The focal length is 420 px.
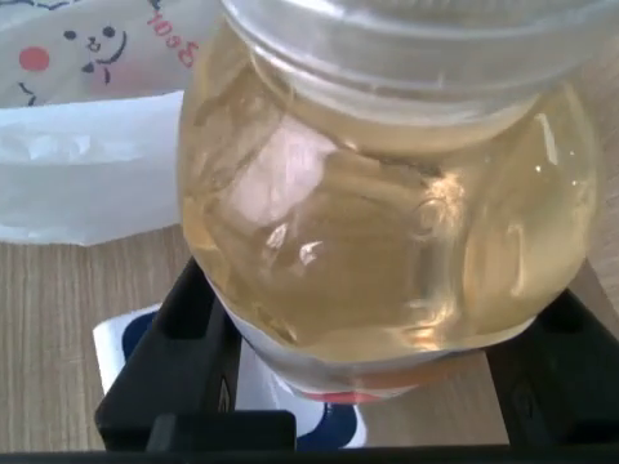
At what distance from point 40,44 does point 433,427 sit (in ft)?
1.039

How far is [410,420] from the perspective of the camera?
244 millimetres

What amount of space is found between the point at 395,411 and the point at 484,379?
0.227 ft

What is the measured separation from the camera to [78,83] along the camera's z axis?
0.843ft

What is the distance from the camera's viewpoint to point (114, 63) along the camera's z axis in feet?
0.862

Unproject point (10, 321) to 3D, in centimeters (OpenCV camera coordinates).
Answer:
(-14.3, 4.3, 20.3)

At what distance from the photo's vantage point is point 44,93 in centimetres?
24.8

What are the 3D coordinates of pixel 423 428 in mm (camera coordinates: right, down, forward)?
(67, 115, 244)

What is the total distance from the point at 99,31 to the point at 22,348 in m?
0.183

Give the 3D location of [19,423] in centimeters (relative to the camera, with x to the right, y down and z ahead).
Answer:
(-12.8, 8.5, 18.7)

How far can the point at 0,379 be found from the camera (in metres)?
0.192

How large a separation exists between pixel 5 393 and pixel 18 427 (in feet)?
0.053

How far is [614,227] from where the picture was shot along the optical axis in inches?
11.95

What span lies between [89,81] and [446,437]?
30.5 centimetres

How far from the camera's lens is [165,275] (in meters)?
0.238

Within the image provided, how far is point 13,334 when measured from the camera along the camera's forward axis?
20.1cm

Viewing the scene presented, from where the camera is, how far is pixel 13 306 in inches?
8.13
